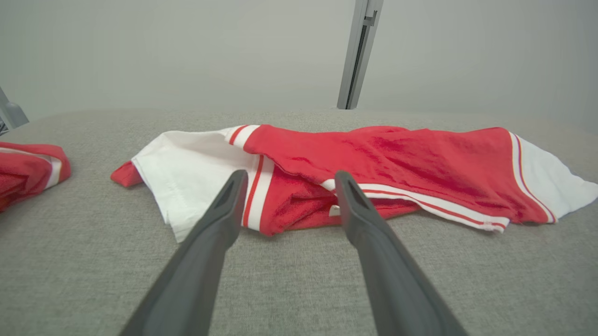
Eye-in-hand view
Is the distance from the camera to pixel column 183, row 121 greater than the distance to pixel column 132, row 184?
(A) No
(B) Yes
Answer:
B
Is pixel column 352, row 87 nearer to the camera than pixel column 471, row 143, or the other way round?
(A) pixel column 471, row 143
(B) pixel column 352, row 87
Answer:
A
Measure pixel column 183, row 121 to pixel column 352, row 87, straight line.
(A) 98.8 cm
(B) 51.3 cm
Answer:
B
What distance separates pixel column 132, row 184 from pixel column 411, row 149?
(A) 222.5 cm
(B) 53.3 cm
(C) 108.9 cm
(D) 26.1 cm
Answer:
D
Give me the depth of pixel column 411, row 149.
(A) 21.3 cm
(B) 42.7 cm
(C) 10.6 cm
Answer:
A
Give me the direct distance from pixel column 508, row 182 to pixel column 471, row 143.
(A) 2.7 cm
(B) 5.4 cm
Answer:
B
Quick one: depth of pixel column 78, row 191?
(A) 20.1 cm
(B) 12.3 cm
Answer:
A
